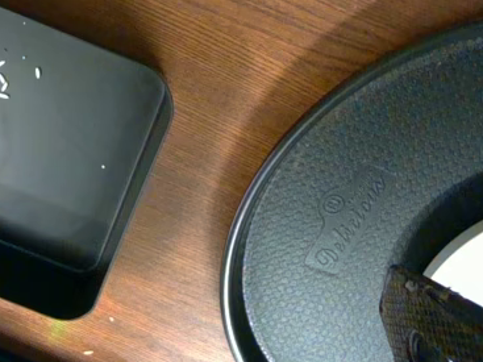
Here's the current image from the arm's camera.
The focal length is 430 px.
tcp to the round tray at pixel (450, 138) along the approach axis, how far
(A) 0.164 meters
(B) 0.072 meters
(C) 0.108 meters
A
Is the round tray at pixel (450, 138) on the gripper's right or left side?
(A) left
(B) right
B
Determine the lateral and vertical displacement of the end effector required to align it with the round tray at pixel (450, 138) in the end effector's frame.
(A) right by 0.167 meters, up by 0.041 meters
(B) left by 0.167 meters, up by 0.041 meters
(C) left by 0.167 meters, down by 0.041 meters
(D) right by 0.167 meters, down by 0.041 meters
D
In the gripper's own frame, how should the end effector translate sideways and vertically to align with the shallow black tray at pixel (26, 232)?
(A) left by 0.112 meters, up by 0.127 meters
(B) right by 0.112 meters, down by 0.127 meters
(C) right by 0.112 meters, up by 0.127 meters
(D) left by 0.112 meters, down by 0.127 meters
D
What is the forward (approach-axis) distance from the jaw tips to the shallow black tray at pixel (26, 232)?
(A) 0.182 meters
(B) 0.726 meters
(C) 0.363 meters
A
